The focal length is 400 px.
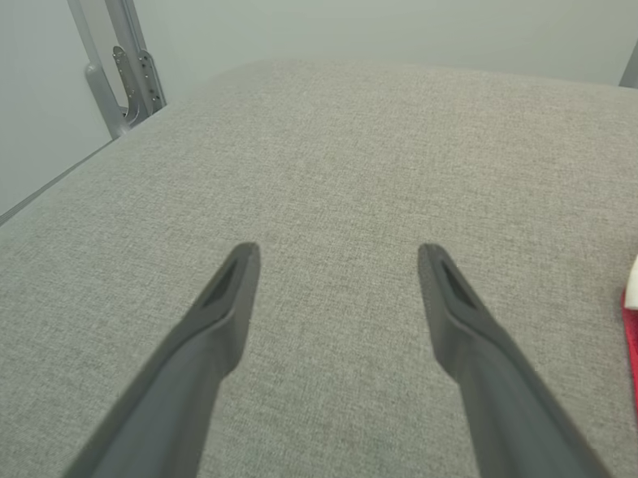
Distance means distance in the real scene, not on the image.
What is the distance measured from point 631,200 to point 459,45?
540 millimetres

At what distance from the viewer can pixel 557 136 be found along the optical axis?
0.280 meters

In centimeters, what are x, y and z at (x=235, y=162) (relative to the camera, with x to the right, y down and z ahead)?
(-5.7, -5.3, 27.5)

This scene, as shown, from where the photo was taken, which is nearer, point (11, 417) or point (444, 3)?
point (11, 417)

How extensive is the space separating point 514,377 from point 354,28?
28.89 inches

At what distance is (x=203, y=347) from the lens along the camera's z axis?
78 millimetres

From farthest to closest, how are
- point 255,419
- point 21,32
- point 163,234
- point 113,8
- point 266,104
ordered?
point 113,8 → point 21,32 → point 266,104 → point 163,234 → point 255,419

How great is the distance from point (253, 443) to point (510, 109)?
12.03 inches

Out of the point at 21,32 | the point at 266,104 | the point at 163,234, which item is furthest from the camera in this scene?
the point at 21,32

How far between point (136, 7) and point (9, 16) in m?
0.249

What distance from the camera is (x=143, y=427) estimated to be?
0.205ft

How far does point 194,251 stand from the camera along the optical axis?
0.217 meters

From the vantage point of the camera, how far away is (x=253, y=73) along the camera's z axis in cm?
41.3

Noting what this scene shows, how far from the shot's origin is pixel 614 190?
9.14 inches

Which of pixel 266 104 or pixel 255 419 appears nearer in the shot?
pixel 255 419

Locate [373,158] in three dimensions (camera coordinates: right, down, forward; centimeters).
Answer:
(3.7, -5.4, 26.8)

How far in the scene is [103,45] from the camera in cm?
76.3

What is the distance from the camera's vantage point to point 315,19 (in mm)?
693

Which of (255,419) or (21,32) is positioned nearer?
(255,419)

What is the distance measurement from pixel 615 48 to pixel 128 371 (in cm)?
79.6

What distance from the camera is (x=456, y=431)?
0.149 m

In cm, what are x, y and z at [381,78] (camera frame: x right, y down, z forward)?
(6.1, -15.5, 37.9)

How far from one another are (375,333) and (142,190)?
180 mm
